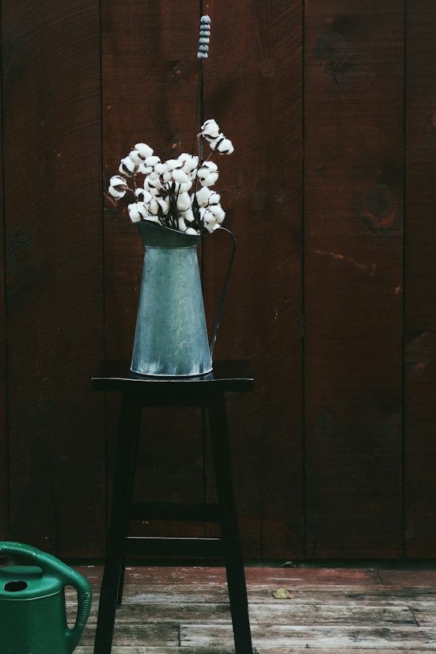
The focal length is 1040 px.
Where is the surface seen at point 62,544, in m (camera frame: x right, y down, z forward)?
(-0.37, 0.51, 2.50)

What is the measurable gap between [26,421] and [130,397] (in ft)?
1.64

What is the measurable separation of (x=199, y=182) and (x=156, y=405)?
505mm

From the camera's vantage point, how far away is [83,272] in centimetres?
240

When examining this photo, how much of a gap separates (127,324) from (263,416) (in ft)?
1.26

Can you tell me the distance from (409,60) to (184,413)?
97 cm

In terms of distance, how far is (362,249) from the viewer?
2415 mm

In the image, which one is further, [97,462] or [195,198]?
[97,462]

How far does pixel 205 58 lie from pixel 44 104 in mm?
409

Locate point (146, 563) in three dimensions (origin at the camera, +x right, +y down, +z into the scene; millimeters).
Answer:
(-172, 561, 2540)

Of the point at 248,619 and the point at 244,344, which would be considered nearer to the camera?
the point at 248,619

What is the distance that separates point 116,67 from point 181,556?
1.08m

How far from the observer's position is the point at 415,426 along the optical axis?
249 cm

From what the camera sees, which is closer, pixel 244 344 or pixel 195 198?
pixel 195 198

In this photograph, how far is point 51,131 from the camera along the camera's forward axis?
235cm

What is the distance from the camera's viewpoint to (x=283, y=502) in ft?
8.22

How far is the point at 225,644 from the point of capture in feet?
7.06

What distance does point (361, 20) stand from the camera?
2.34 m

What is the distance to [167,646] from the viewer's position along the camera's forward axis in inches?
84.1

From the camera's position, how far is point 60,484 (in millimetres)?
2481

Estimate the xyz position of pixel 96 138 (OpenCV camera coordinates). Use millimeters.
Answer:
(-280, -431, 2352)
